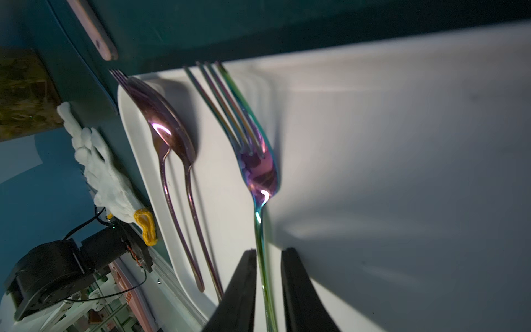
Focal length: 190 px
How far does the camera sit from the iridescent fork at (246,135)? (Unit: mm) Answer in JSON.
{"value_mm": 80}
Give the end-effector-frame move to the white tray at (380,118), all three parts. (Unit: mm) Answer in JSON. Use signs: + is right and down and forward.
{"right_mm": 29, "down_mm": -73, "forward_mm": -7}
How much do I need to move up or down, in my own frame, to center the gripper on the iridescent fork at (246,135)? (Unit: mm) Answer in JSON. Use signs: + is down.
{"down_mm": -61}
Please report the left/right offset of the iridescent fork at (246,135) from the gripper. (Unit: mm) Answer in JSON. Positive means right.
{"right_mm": -13}
